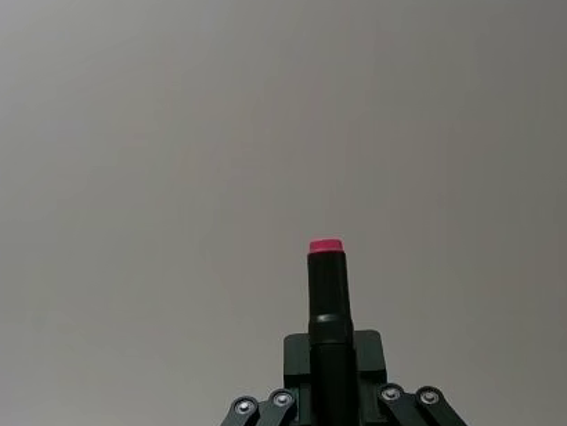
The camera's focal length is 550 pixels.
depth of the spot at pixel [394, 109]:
410 mm.
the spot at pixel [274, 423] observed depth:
140 mm.
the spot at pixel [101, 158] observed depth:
520 mm.
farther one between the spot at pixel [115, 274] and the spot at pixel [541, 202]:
The spot at pixel [115, 274].
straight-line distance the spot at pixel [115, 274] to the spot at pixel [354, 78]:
312 mm.
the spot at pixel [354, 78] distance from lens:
413 mm.
